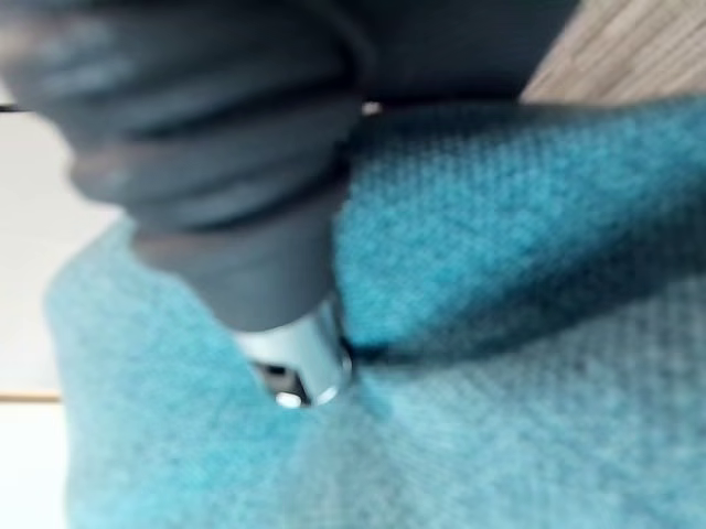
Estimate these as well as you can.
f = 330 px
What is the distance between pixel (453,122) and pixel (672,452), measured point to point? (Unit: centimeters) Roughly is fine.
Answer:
6 centimetres
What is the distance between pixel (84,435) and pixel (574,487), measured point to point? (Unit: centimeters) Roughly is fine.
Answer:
14 centimetres
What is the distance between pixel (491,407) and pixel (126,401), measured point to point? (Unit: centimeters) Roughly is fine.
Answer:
11 centimetres
